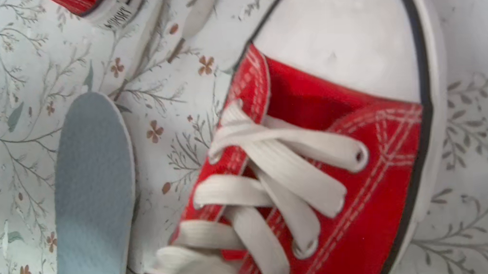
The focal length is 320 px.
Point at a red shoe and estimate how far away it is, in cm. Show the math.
Pixel: (336, 92)
Endpoints: (209, 150), (399, 256)
Apparent size = sqrt((399 - 209)**2 + (256 - 150)**2) = 218 px
Real size ~ 7.3 cm
Distance = focal length * real size / apparent size = 320 * 7.3 / 218 = 10.7 cm
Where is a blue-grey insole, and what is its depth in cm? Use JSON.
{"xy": [95, 170], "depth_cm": 22.7}
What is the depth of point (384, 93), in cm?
10.9
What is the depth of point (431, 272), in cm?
12.9
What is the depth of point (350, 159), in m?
0.10
